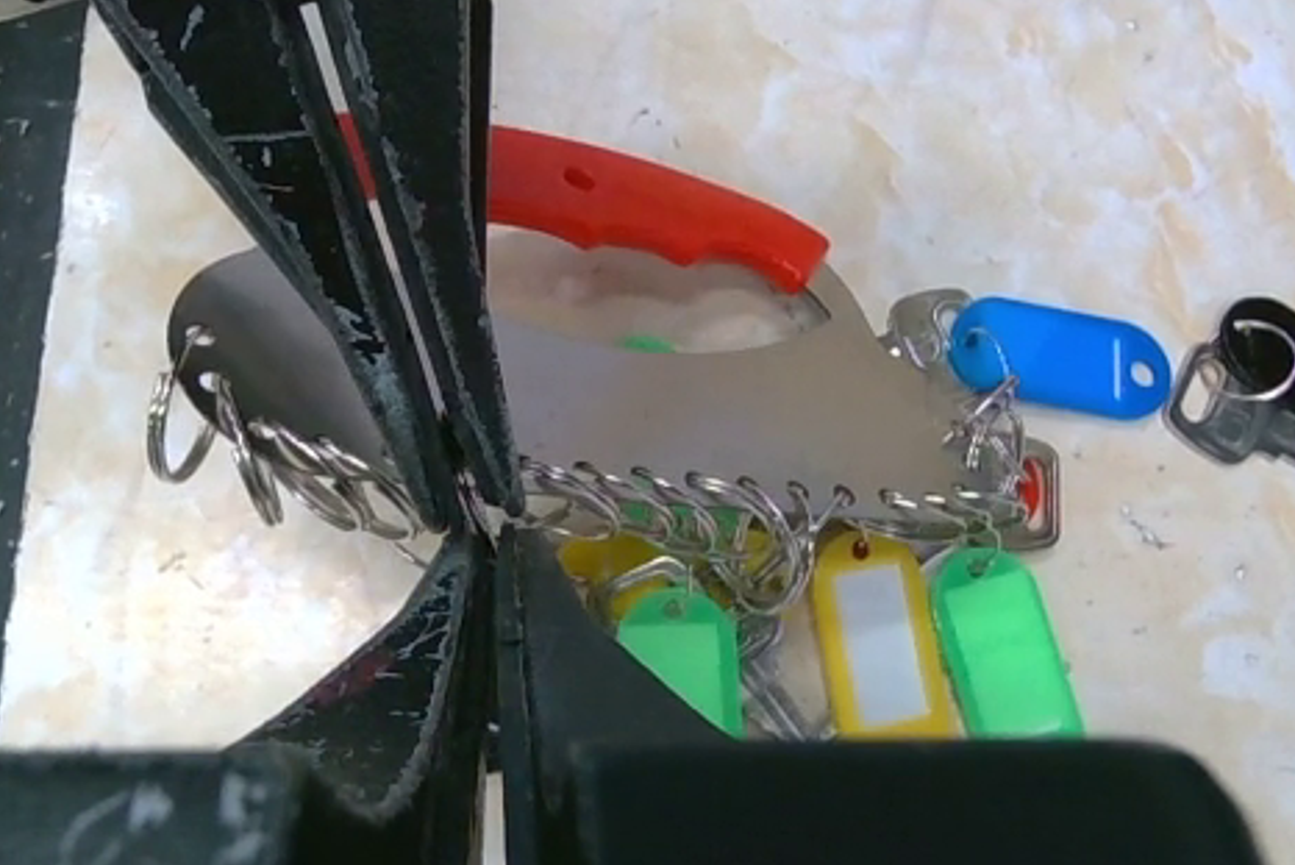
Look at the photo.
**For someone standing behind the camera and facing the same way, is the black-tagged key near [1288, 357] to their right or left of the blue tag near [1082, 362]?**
Right.

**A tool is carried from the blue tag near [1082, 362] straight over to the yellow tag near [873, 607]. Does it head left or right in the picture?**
Left.

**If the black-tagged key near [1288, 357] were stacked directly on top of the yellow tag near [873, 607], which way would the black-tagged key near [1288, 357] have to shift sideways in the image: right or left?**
Left.

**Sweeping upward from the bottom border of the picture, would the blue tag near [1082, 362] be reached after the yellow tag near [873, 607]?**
Yes.

